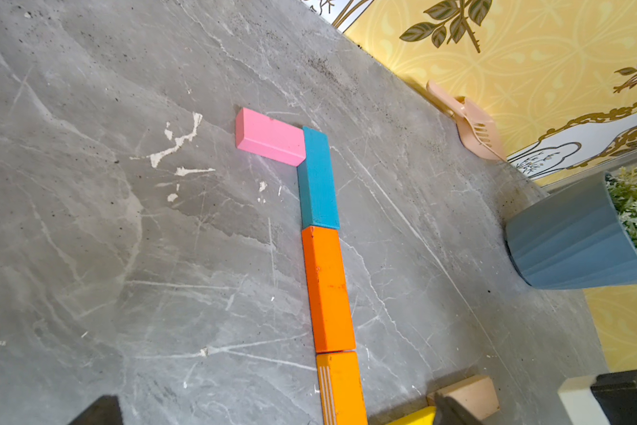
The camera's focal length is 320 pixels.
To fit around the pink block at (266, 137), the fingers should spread 0.031 m.
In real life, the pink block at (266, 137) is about 0.063 m long.
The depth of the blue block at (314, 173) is 0.276 m.
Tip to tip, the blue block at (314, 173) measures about 0.088 m.
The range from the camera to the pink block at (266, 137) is 0.258 m.
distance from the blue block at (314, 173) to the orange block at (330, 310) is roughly 0.109 m
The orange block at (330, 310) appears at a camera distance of 0.238 m.
